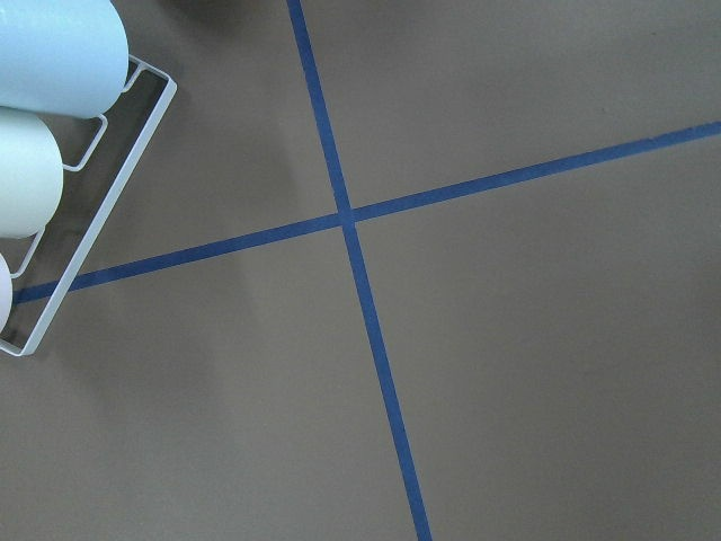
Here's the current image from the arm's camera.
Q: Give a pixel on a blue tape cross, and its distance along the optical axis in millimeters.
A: (347,218), 384 mm
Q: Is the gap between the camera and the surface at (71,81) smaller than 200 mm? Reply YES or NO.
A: NO
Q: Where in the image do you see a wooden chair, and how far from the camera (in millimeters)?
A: I'd need a view that shows the wooden chair, and this one doesn't.
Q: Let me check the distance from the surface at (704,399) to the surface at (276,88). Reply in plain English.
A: The surface at (704,399) and the surface at (276,88) sit about 387 mm from each other.
